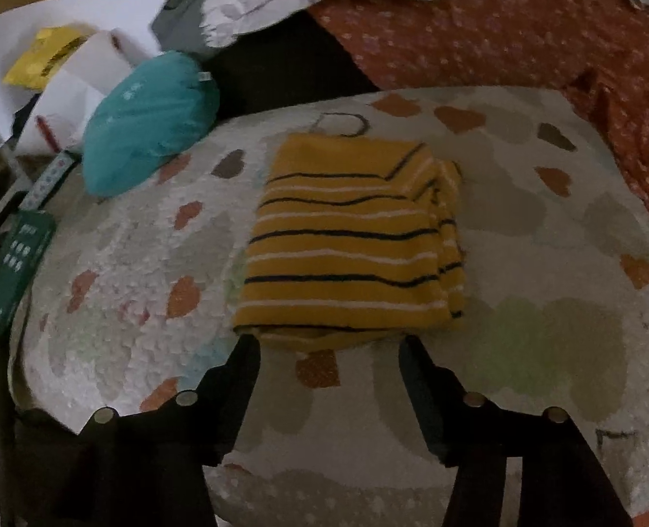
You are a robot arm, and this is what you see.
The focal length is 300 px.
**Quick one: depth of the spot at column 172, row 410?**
approximately 0.070 m

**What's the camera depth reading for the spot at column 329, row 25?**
approximately 0.436 m

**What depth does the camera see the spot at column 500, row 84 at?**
approximately 0.449 m

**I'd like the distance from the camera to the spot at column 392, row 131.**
approximately 0.424 m

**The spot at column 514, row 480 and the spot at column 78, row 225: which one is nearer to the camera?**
the spot at column 514, row 480

